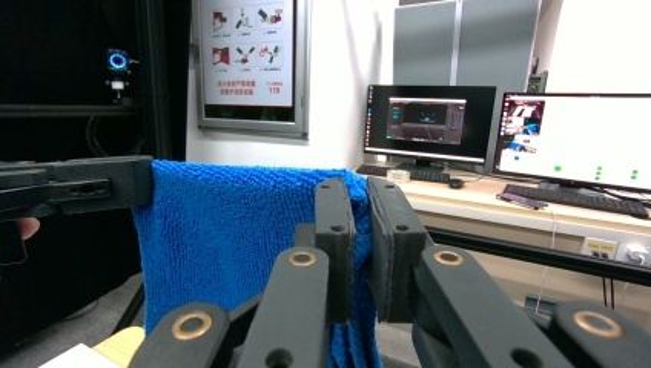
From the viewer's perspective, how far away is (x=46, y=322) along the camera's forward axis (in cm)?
139.0

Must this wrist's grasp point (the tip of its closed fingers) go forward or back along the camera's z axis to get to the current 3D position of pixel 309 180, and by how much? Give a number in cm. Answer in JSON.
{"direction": "forward", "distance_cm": 2.2}

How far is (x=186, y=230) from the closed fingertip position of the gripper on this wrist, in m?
0.098

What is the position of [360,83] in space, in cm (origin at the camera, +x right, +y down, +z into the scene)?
(18.6, -52.6, 172.8)

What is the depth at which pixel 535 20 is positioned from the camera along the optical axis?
153.7 cm

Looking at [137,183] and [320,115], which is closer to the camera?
[137,183]

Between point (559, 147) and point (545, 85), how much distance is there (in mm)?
1423

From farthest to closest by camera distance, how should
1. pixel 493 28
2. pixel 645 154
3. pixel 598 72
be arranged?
1. pixel 598 72
2. pixel 493 28
3. pixel 645 154

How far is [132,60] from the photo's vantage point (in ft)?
4.612

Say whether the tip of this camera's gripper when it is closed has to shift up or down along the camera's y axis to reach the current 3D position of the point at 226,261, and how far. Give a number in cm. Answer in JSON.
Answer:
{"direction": "down", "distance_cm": 3.0}

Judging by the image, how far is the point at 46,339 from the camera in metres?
1.435

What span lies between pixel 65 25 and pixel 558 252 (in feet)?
5.825

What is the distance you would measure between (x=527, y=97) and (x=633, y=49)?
1.586 m

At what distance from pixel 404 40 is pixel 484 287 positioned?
2017mm

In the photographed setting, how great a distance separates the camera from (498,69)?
1.650 metres

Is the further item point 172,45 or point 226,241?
point 172,45

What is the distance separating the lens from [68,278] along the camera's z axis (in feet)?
4.721

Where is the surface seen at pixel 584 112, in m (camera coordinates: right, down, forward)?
(1.014, -0.281, 1.288)

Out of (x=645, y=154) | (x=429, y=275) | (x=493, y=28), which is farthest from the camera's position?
(x=493, y=28)

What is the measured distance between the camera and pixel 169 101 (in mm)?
1458

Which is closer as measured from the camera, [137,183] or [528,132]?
[137,183]

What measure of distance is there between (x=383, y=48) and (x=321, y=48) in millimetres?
756

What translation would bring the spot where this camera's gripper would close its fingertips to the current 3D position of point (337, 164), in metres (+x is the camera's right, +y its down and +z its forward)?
(0.050, -0.099, 1.415)

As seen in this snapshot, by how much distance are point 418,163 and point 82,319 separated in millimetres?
1835

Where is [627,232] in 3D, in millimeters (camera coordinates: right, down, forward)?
(951, 150, 1038)

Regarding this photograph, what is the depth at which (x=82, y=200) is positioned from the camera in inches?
6.10

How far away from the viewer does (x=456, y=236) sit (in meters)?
0.958
